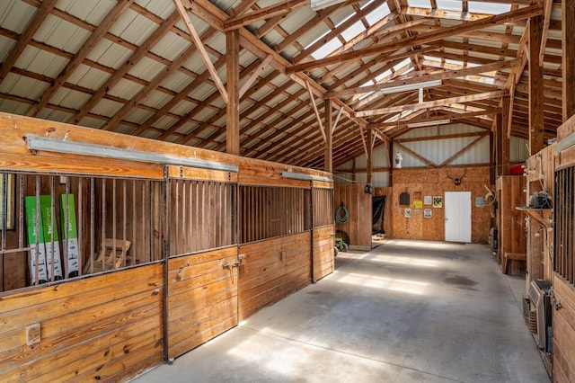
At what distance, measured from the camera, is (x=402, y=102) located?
1002cm

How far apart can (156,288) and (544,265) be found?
4.16 metres

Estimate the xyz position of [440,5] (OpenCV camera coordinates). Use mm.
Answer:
(2387, -2891, 4922)

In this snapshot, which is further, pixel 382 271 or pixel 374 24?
pixel 382 271

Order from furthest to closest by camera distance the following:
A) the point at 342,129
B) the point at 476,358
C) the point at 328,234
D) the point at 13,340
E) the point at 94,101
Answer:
the point at 342,129, the point at 328,234, the point at 94,101, the point at 476,358, the point at 13,340

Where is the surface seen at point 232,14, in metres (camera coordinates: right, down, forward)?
(-0.71, -2.26, 4.04)

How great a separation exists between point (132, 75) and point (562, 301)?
539 centimetres

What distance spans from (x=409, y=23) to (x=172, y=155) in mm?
4849

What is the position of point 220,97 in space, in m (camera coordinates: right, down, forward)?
(-1.25, -1.76, 5.91)

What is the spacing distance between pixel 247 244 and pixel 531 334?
3.43 meters

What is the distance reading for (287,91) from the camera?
679 cm

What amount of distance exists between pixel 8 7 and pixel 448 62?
7657 millimetres

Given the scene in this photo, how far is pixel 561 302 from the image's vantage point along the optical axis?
7.73ft

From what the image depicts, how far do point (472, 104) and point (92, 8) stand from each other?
9.86 meters

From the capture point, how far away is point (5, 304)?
1.96 m

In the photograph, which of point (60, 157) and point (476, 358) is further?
point (476, 358)

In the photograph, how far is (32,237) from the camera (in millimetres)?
2686

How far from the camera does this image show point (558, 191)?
250cm

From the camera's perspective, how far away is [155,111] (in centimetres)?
564

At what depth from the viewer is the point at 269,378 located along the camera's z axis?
2686 millimetres

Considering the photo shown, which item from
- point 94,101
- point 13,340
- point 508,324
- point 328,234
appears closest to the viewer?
point 13,340

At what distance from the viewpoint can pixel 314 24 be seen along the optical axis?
15.4 feet

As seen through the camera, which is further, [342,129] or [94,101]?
[342,129]
